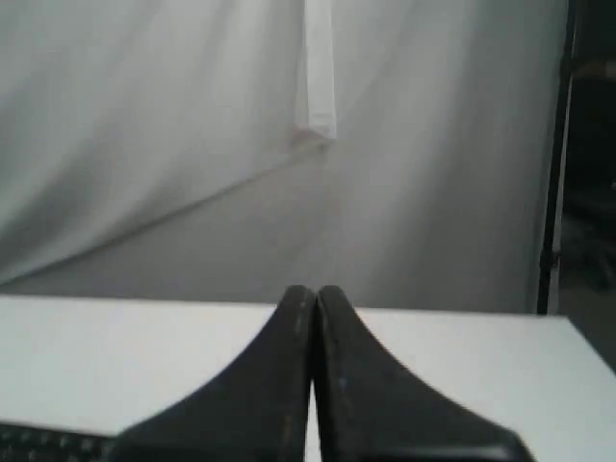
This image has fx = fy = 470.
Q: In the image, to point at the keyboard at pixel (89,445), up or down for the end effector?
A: Down
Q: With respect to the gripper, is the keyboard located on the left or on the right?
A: Left
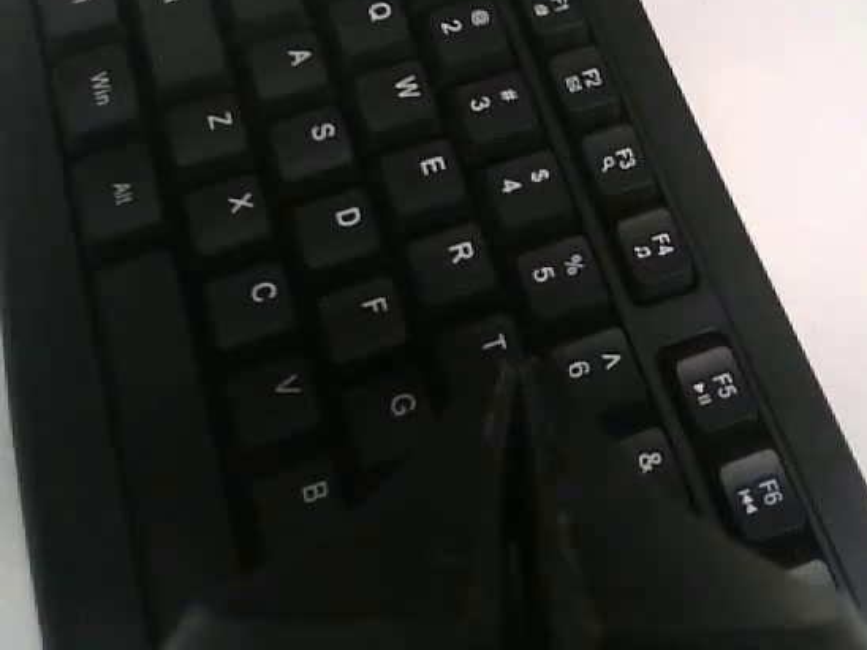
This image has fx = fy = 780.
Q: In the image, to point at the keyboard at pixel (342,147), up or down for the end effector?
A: Up
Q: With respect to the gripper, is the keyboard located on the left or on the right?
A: Left
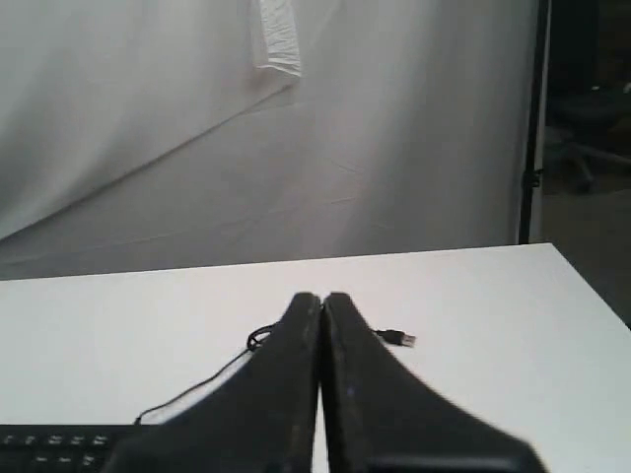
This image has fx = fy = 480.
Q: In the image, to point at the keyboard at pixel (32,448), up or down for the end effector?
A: Down
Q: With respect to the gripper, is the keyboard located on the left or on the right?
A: Left
